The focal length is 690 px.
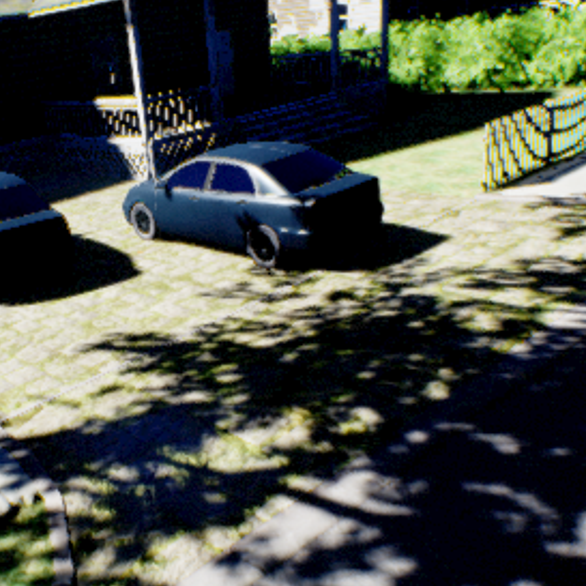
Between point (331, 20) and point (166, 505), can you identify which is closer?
point (166, 505)

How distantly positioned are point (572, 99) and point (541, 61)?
10.6m

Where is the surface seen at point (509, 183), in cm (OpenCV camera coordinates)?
(385, -202, 1415)

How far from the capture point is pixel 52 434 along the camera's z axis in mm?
6500

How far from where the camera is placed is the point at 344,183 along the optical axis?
10.6 meters

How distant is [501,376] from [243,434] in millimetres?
2687

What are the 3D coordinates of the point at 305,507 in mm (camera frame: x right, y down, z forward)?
(59, 1707, 5551)

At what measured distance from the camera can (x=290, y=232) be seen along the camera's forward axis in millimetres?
10232

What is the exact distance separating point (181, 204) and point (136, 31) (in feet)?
22.0

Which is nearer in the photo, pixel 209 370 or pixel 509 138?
pixel 209 370

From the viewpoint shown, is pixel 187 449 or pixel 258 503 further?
pixel 187 449

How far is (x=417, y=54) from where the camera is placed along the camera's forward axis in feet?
90.5

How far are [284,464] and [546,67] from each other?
2268cm

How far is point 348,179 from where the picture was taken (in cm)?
1083

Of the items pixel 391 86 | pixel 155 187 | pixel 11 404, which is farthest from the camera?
pixel 391 86

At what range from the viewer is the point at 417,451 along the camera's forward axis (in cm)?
624

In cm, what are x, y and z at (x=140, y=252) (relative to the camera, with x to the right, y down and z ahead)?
(-276, -72, 1200)

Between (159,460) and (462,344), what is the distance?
3684mm

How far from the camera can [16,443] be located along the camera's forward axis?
6274 mm

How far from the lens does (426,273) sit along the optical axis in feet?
33.2

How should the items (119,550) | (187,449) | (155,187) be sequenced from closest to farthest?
1. (119,550)
2. (187,449)
3. (155,187)

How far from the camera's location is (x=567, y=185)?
13686 millimetres

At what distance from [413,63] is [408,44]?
728 mm
